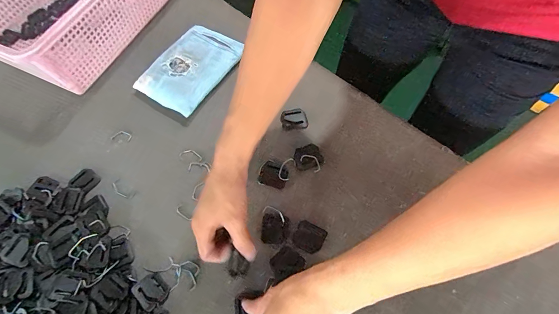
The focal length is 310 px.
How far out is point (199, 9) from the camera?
0.671 meters

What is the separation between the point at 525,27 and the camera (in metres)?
0.350

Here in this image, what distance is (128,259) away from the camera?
395 millimetres

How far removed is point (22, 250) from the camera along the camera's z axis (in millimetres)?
391

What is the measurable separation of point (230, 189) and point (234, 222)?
3.5cm

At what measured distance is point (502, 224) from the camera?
0.203 metres

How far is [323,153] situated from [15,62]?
0.420 metres

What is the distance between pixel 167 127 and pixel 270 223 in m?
0.223

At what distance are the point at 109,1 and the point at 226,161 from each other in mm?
364

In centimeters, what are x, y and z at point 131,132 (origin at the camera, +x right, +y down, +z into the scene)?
(-23.1, -3.8, 48.5)

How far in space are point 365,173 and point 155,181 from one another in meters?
0.299

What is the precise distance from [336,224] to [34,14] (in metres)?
0.709

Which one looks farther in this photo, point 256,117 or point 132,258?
point 132,258

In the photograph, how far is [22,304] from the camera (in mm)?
358

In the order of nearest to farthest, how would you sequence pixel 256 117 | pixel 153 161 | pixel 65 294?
pixel 256 117 → pixel 65 294 → pixel 153 161

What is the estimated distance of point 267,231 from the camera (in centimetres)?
40.2

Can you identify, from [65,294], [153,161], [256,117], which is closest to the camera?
[256,117]

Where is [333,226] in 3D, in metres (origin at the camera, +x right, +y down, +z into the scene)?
(0.070, 0.090, 0.404)

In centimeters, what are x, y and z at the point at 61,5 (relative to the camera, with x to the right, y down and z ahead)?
(-43.4, -30.1, 61.9)

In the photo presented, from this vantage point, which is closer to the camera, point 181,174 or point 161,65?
point 181,174

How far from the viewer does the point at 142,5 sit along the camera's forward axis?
556 mm

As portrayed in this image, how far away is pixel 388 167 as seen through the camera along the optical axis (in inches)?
17.21
